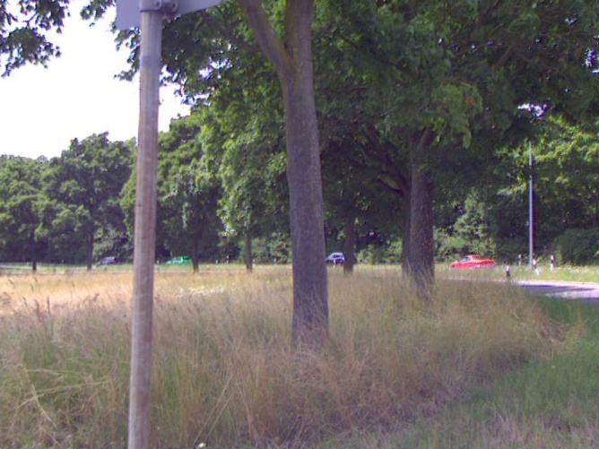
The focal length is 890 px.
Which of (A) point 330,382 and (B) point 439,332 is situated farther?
(B) point 439,332

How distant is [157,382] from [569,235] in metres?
64.8

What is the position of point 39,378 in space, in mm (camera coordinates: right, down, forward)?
(-1888, 1076, 6215)

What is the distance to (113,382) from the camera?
6.33 metres

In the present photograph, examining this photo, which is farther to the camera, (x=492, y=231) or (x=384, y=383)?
(x=492, y=231)

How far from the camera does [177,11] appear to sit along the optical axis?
2605 mm

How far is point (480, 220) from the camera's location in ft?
267

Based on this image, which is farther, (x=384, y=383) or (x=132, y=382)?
(x=384, y=383)

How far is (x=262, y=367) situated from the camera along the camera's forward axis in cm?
641

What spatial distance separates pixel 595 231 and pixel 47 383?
210 feet

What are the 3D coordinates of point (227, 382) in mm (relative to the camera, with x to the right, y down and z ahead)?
(-553, 1139, 6649)

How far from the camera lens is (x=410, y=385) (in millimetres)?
8287

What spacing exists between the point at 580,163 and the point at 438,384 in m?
61.4

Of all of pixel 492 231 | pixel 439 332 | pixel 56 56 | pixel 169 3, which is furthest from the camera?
pixel 492 231

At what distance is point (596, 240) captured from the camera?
66376mm

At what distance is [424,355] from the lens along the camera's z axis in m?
9.11

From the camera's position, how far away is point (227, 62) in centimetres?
1325

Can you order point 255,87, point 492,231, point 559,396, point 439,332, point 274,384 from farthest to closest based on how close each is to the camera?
point 492,231
point 255,87
point 439,332
point 559,396
point 274,384

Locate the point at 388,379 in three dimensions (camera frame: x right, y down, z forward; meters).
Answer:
(0.77, 1.34, 8.20)

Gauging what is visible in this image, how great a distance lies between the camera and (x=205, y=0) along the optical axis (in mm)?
2490

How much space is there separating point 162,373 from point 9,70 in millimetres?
7395

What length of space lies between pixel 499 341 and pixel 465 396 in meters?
2.02

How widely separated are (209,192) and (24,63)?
5159 cm
